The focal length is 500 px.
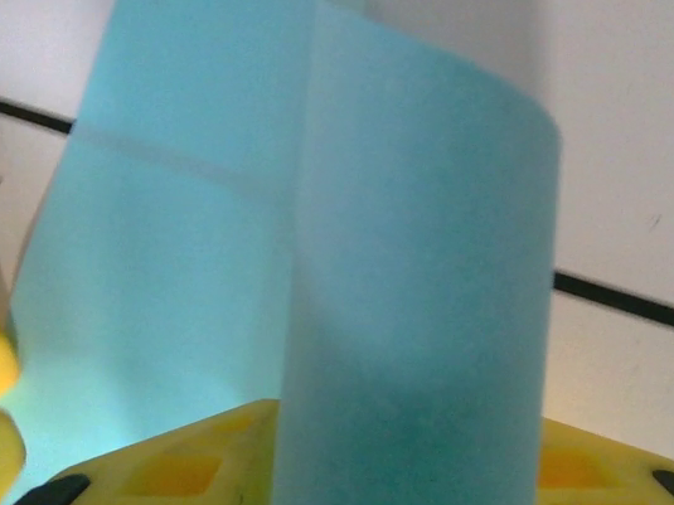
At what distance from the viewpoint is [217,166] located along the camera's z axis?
10.6 centimetres

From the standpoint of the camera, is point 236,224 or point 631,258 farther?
point 236,224

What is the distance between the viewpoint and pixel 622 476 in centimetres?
6.1

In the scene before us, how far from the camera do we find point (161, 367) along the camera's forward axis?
0.394ft

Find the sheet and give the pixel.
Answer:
(192, 210)

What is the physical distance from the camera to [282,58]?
0.318ft

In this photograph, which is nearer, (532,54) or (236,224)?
(532,54)

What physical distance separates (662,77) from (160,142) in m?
0.097

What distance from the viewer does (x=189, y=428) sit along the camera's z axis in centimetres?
8.0

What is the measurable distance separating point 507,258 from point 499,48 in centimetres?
3.7

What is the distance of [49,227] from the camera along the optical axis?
0.123 metres

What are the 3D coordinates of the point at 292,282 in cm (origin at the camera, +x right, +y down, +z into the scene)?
(-0.9, 0.6, 10.4)

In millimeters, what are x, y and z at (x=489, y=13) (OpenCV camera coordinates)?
(26, -42, 84)

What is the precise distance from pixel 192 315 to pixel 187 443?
0.144 ft

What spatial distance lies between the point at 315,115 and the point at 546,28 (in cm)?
4.4

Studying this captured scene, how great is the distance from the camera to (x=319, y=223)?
9.9cm

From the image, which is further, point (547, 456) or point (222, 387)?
point (222, 387)

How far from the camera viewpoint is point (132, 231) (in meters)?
0.115
